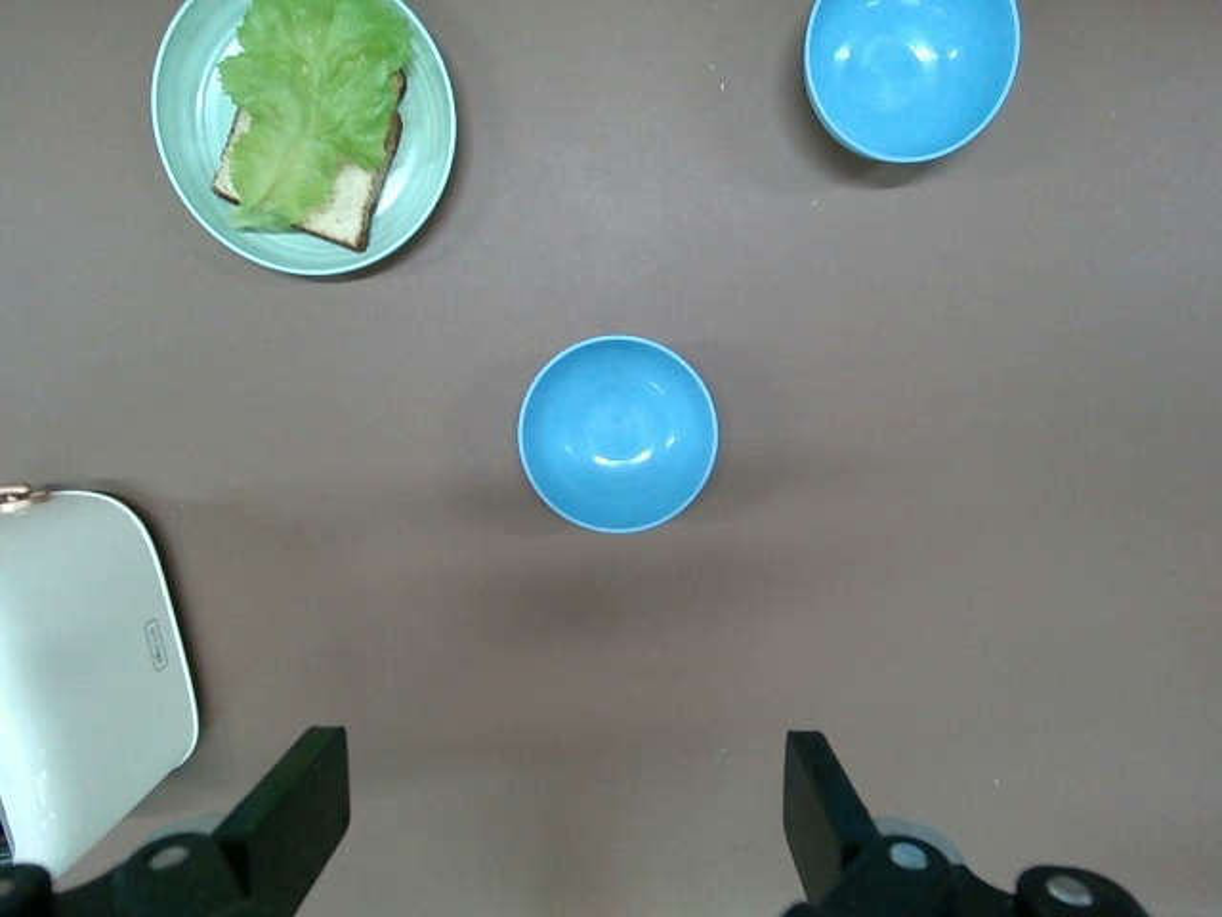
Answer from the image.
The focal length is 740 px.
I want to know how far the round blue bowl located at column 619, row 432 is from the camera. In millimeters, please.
536 mm
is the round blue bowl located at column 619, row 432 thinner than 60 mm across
no
